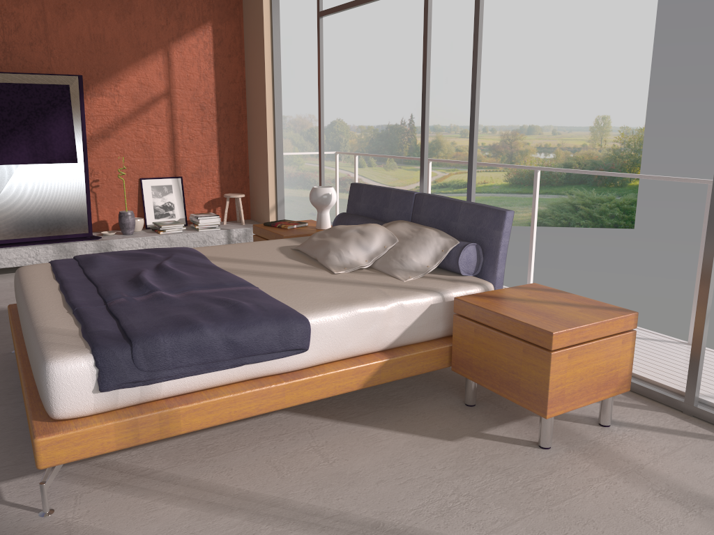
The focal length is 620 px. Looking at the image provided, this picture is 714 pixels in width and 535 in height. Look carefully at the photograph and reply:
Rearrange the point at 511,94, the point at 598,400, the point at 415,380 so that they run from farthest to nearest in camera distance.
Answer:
the point at 511,94, the point at 415,380, the point at 598,400

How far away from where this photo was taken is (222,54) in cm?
695

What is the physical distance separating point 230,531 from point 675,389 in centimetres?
233

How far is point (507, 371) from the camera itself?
9.15 ft

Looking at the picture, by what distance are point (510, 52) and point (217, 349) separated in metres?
21.9

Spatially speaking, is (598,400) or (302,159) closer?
(598,400)

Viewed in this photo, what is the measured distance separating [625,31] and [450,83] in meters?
6.11

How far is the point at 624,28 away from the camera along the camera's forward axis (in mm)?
21256

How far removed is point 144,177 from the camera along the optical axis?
22.2 feet

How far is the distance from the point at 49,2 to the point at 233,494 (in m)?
5.58

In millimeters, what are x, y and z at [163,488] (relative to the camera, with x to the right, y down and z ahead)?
(-760, 869, 2428)

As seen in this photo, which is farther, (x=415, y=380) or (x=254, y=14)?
(x=254, y=14)

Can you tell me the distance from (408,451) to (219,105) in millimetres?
5380

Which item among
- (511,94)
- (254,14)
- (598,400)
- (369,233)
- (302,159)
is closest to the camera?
(598,400)

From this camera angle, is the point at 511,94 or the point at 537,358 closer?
the point at 537,358

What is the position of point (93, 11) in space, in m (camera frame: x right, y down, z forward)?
(-2.65, -2.57, 6.20)

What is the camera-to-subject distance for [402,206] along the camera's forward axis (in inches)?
165

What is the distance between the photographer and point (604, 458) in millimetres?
2657

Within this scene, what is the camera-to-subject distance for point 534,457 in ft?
8.73

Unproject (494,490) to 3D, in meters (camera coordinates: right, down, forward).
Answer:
(0.54, 0.87, 2.42)

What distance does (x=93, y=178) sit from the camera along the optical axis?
6.50 metres

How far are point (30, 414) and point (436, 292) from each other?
6.17 ft

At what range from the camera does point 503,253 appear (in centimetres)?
342
